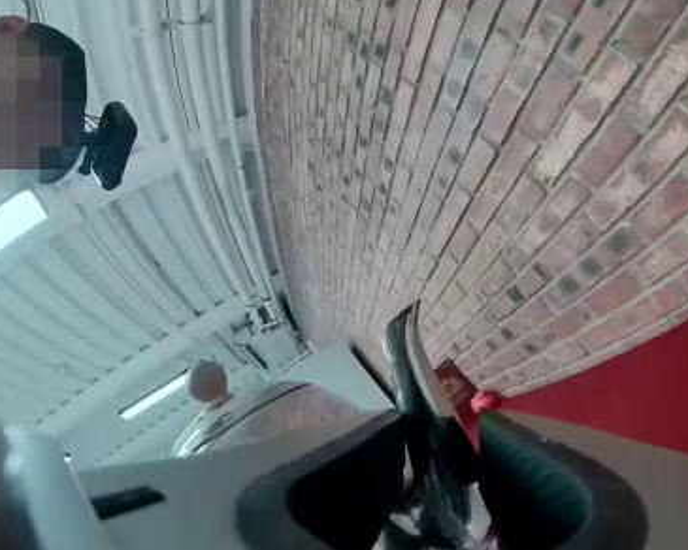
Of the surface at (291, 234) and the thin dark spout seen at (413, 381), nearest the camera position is the thin dark spout seen at (413, 381).
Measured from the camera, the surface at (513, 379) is 67.0 centimeters away.
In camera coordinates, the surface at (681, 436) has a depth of 13.5 centimeters.
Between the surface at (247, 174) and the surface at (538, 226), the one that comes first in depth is the surface at (538, 226).
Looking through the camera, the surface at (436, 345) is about 95.3 centimeters away.
